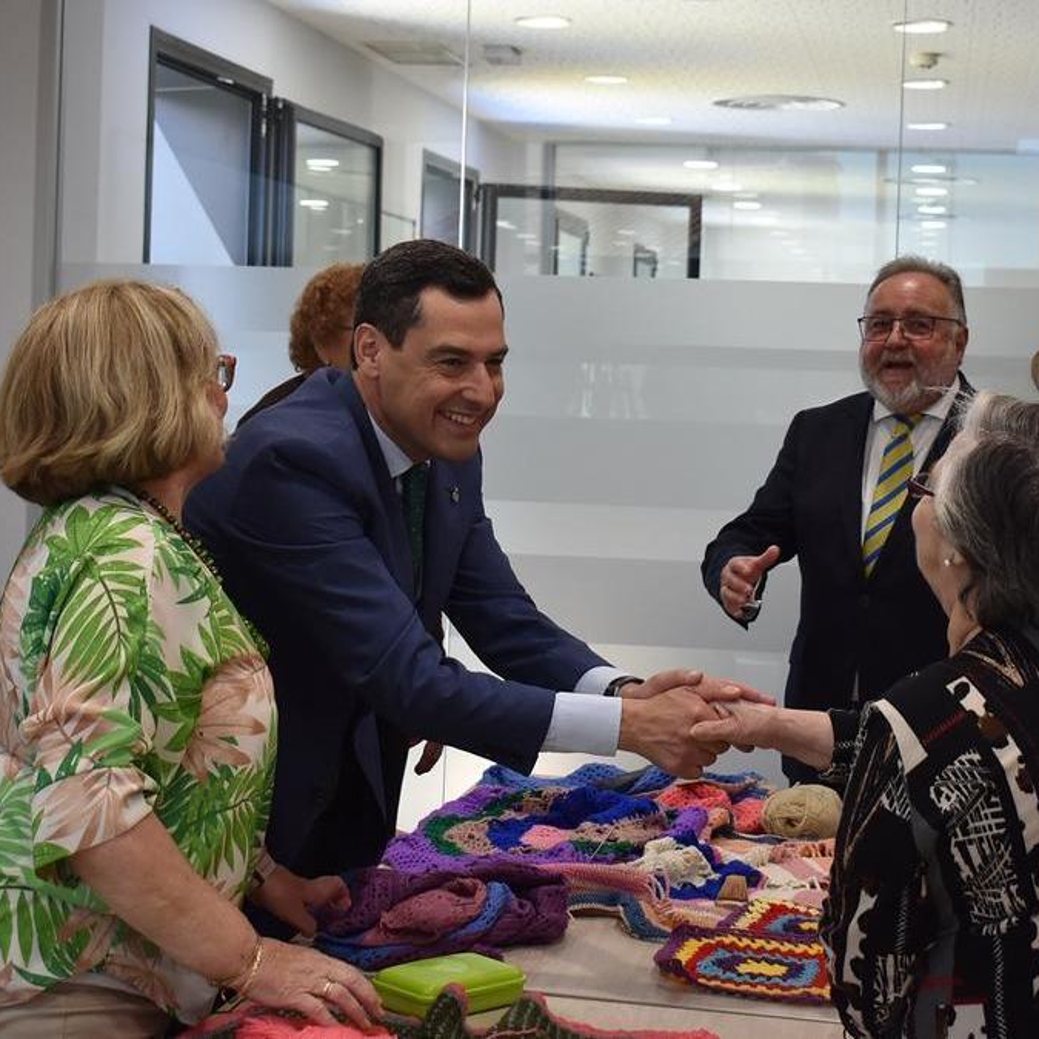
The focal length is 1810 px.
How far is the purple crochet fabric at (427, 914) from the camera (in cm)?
220.3
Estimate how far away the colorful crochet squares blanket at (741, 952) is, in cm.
216.6
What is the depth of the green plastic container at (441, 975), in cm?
197.7
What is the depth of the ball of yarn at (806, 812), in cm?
274.6
